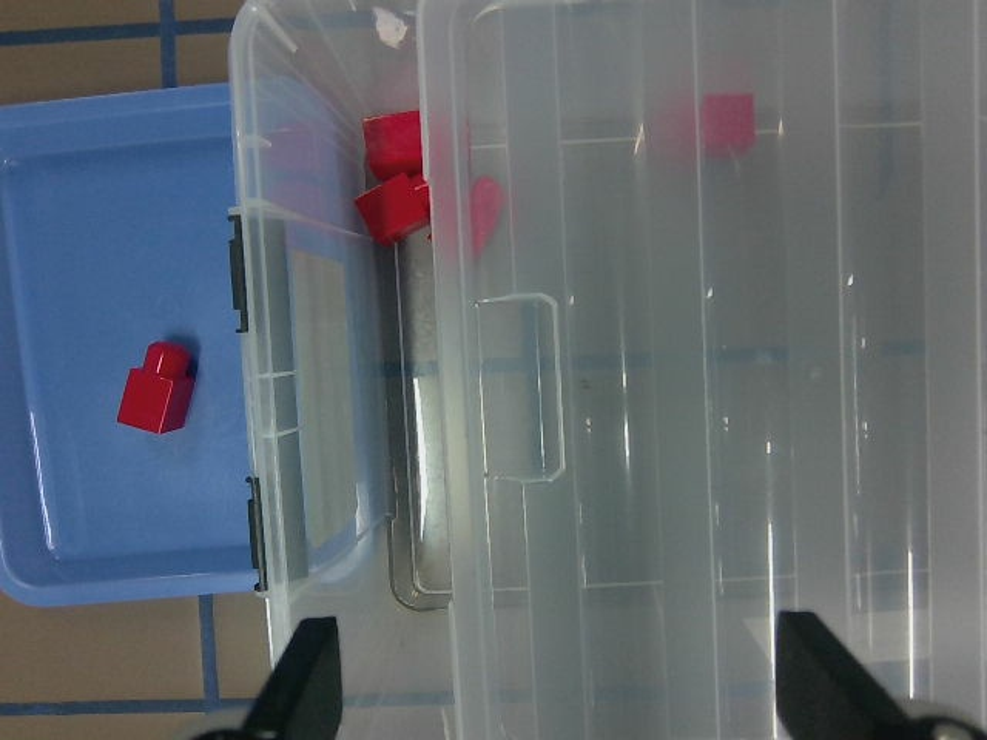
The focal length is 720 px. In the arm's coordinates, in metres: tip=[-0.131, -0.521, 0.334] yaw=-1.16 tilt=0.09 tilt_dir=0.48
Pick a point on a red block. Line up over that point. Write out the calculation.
Red block: at (156, 400)
Spot straight below the gripper: (523, 445)
Offset right in the picture: about -0.239 m
Offset up in the picture: about 0.037 m
Picture right, in the arm's axes = (cos(yaw), sin(yaw)) = (cos(-1.16), sin(-1.16)) = (0.399, -0.917)
Picture up, in the arm's axes = (-sin(yaw), cos(yaw)) = (0.917, 0.399)
Move = offset right * picture right + offset up * picture up = -0.239 * (0.399, -0.917) + 0.037 * (0.917, 0.399) = (-0.061, 0.234) m
Goal = tip + move = (-0.131, -0.521) + (-0.061, 0.234) = (-0.192, -0.287) m
Length of the move = sqrt((-0.061)^2 + 0.234^2) = 0.242 m
Lined up already (within 0.02 m)? 0.242 >= 0.02, so no
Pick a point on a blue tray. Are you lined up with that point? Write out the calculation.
Blue tray: at (117, 512)
Spot straight below the gripper: (523, 445)
Offset right in the picture: about -0.285 m
Offset up in the picture: about -0.044 m
Picture right, in the arm's axes = (cos(yaw), sin(yaw)) = (cos(-1.16), sin(-1.16)) = (0.399, -0.917)
Picture up, in the arm's axes = (-sin(yaw), cos(yaw)) = (0.917, 0.399)
Move = offset right * picture right + offset up * picture up = -0.285 * (0.399, -0.917) + (-0.044) * (0.917, 0.399) = (-0.154, 0.244) m
Goal = tip + move = (-0.131, -0.521) + (-0.154, 0.244) = (-0.285, -0.277) m
Length of the move = sqrt((-0.154)^2 + 0.244^2) = 0.289 m
Lined up (within 0.02 m)? 0.289 >= 0.02, so no
